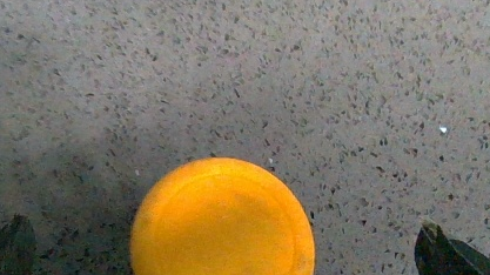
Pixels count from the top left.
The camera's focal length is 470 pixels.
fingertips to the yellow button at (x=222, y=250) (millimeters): 12
